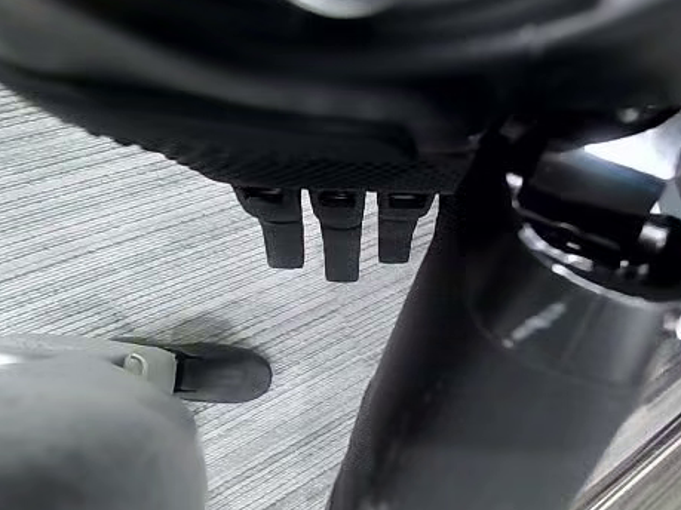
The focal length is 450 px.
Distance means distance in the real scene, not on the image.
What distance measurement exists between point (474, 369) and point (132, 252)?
0.59m

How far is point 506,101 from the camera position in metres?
0.06

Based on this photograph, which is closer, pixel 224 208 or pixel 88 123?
pixel 88 123

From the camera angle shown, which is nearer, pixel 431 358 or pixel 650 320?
pixel 650 320

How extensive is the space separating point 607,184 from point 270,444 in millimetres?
624

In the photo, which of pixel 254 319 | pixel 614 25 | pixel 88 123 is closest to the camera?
pixel 614 25

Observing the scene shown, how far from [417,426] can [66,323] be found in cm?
59.2

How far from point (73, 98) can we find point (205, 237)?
1.877ft

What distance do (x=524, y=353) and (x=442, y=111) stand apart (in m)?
0.04

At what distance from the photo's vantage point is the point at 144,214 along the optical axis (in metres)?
0.60

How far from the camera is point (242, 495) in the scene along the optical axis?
60.0 centimetres

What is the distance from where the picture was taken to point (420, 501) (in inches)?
3.37

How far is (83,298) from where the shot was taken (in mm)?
576

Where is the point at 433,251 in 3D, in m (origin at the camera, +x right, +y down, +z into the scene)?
(0.018, -0.001, 0.087)

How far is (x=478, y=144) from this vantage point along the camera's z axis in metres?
0.07

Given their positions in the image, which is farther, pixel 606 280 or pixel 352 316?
pixel 352 316

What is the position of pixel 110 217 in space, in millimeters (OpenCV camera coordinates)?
(-279, -46, 593)

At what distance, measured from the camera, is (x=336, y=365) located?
65.0 cm

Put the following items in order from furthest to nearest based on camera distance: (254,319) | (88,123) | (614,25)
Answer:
(254,319) → (88,123) → (614,25)

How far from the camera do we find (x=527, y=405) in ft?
0.23

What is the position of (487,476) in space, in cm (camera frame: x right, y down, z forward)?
(2.7, 4.1, 7.8)

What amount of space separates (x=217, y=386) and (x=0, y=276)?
10.66 inches

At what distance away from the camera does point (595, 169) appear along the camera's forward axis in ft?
0.22
